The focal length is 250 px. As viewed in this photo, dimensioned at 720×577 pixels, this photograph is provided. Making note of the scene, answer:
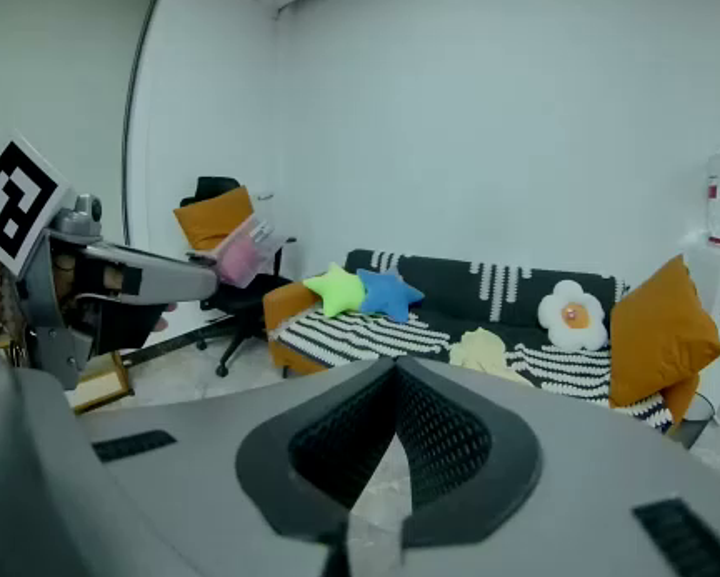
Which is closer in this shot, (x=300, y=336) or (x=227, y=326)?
(x=300, y=336)

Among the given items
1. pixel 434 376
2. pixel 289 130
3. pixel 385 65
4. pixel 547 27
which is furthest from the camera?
pixel 289 130

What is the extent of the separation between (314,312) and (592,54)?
1935mm

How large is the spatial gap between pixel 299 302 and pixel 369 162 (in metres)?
0.911

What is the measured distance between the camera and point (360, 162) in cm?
143.2

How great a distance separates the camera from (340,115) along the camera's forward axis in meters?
1.413

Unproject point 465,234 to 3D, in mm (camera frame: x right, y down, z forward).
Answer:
(552, -271, 1215)

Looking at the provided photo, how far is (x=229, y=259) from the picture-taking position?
1.305 meters

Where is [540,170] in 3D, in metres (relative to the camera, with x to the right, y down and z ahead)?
(0.849, -0.525, 0.908)

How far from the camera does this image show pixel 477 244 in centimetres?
119.6

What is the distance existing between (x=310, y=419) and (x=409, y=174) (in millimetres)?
1415

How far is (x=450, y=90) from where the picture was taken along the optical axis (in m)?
1.001

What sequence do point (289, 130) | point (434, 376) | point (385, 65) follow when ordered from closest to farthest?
point (434, 376) < point (385, 65) < point (289, 130)

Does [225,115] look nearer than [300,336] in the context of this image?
No

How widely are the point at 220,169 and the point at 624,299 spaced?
240.2 centimetres

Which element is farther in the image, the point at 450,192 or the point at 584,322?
the point at 450,192

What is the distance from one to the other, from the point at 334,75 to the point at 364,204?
95.4 centimetres

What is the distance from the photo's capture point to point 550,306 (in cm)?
94.5

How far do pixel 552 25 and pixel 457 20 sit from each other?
1.730ft

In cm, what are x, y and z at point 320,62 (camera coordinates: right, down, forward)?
(-34.4, -159.4, 136.8)

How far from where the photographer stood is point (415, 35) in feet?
3.198

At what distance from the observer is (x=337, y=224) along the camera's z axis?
1666mm

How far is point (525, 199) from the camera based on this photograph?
0.992 metres
